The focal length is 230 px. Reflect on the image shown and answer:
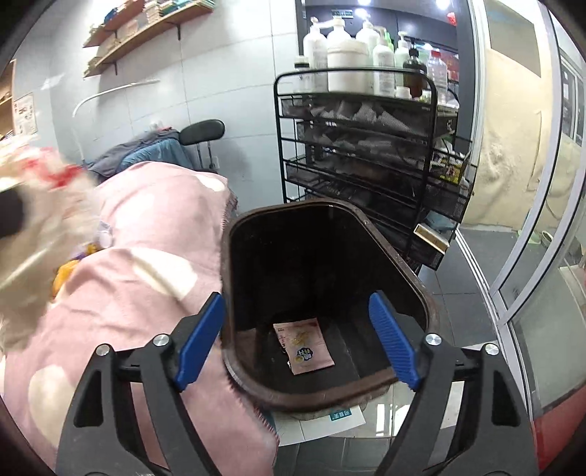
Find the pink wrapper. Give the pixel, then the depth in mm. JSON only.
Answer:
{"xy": [304, 344], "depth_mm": 452}

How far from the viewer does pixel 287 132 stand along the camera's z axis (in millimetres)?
1163

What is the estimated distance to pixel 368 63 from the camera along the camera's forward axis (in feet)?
1.379

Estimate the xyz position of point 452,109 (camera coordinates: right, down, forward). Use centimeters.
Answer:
(40.3, -33.0, 41.0)

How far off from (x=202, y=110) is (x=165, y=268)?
1.344m

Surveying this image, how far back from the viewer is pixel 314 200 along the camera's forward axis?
0.374 m

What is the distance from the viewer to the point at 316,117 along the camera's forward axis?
0.542 meters

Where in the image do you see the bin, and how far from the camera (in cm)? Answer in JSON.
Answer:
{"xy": [323, 281], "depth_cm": 46.2}

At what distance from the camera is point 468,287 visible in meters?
0.896

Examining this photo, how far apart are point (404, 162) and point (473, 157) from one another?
1031mm

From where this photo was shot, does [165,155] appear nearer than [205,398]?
No

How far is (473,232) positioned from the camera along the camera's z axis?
123.1 centimetres

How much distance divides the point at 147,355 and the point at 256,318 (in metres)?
0.436

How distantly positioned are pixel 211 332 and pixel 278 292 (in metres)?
0.378

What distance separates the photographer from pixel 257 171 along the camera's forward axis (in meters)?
1.341

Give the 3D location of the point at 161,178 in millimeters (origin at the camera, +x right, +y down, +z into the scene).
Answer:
(-241, -103, 341)

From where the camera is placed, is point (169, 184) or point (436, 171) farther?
point (436, 171)

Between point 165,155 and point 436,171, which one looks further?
point 165,155

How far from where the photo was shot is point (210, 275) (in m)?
0.200
